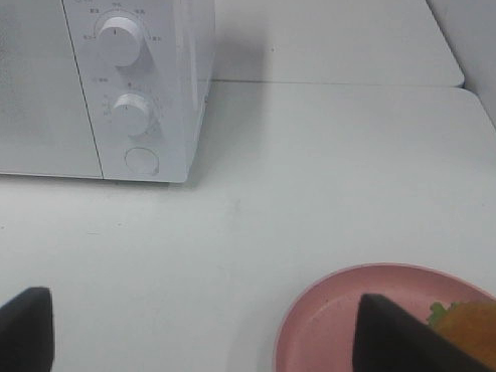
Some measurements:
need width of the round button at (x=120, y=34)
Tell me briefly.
Probably around 1.5 inches.
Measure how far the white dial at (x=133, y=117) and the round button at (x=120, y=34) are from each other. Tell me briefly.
Approximately 3.1 inches.
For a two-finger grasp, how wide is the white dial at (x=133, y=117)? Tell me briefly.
Close to 1.5 inches.
